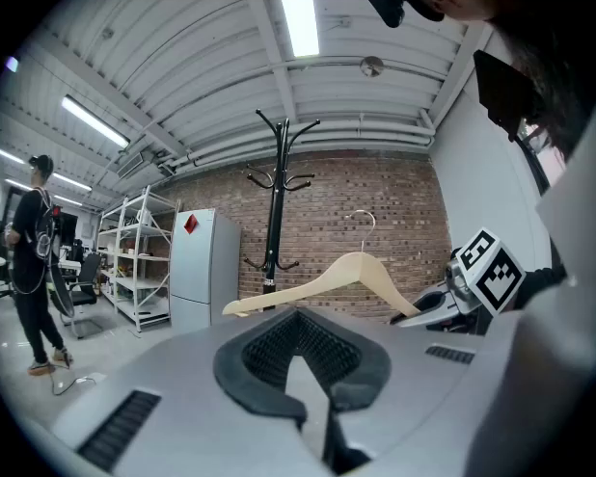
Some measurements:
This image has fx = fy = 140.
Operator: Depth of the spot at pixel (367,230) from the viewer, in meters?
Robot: Approximately 1.598 m.
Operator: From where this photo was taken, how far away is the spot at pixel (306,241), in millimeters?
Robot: Approximately 1678 mm.
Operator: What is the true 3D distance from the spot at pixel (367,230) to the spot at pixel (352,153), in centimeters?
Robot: Approximately 113.3 cm.
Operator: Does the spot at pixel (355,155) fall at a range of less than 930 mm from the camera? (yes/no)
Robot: No.
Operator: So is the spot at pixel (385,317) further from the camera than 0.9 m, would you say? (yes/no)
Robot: Yes.
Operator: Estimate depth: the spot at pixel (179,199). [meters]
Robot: Approximately 2.144 m.
